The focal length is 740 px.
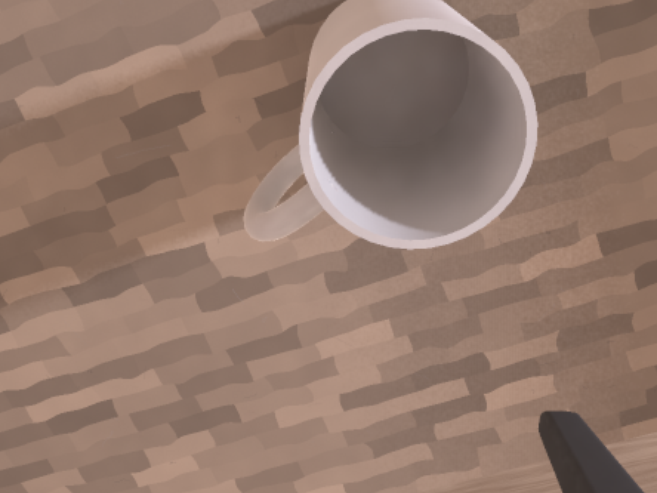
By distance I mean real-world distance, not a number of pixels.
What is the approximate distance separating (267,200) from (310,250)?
6.8 cm

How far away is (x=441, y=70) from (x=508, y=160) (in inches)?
3.37

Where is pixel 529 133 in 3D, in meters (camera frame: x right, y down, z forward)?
(0.057, -0.032, 0.212)

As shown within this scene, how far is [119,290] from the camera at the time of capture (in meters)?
0.346

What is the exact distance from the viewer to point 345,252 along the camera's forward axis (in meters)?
0.338

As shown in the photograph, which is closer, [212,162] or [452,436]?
[212,162]

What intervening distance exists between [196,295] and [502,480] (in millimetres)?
1038

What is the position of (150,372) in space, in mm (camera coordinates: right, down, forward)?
(-88, 62, 364)

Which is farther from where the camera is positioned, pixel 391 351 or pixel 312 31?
pixel 391 351

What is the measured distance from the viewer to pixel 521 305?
349 mm

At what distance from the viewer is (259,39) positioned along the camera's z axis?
0.299m

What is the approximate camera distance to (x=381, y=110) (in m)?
0.307

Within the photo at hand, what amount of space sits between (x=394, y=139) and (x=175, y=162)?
9.5cm

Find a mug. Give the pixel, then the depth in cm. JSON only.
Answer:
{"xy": [403, 126], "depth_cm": 30.9}

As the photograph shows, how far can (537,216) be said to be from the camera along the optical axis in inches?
13.00

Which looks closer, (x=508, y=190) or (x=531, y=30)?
(x=508, y=190)

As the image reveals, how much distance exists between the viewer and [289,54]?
0.301 meters

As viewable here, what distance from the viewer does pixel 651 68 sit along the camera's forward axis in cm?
30.4
